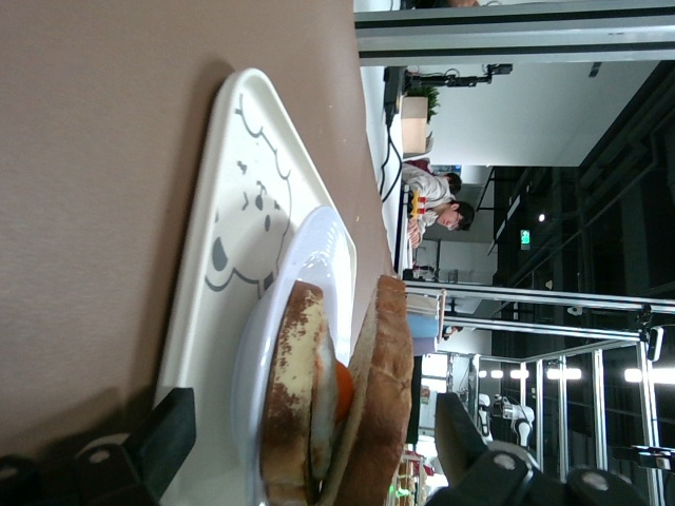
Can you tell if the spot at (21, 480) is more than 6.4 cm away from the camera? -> Yes
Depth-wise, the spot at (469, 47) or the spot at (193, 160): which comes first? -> The spot at (193, 160)
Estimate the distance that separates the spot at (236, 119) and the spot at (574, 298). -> Approximately 146.5 cm
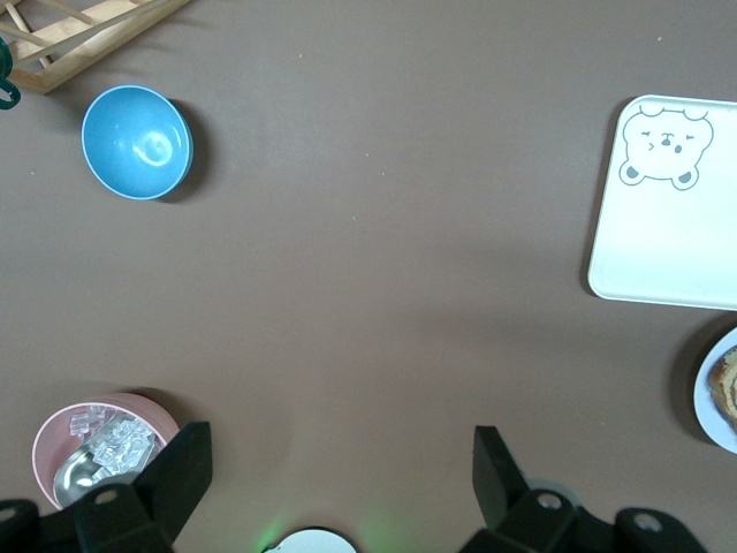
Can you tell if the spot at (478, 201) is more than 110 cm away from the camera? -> No
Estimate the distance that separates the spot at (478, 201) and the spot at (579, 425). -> Approximately 37.2 cm
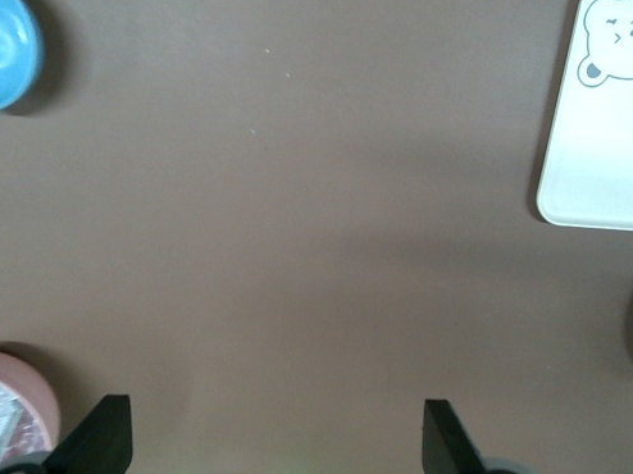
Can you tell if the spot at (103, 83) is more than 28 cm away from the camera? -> Yes
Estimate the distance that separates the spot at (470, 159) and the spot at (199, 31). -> Approximately 32.5 cm
